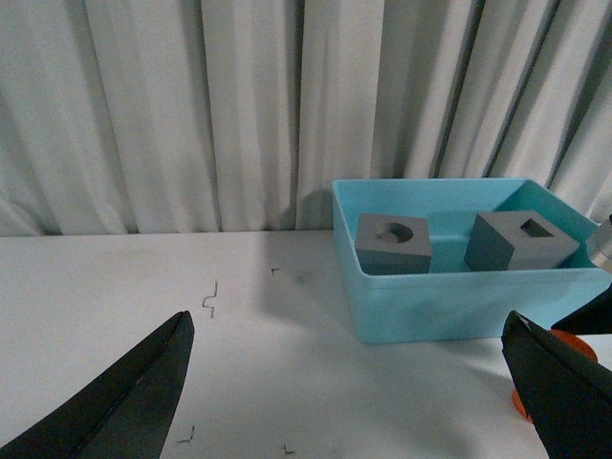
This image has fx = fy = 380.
how far do the fingers have to go forward to get to the box located at (459, 297)
Tell me briefly.

Estimated 0.224 metres.

Which way to the box located at (459, 297) from the tool tip, left or right? Tell me briefly.

I'd say right.

